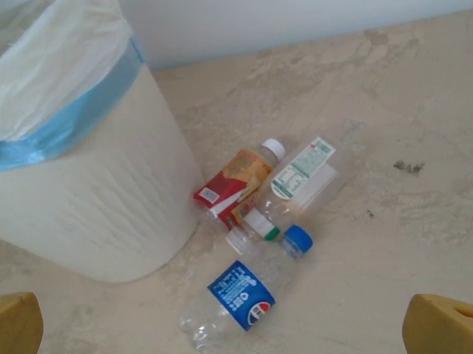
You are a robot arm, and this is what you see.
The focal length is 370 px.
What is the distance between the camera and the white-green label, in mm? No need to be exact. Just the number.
388
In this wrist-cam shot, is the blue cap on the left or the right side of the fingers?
right
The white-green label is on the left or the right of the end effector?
right
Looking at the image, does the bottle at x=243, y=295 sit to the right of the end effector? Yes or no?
Yes.
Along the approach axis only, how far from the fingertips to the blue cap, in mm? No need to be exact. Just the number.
242
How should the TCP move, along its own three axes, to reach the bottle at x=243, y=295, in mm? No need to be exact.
right by 19, down by 179, forward by 189
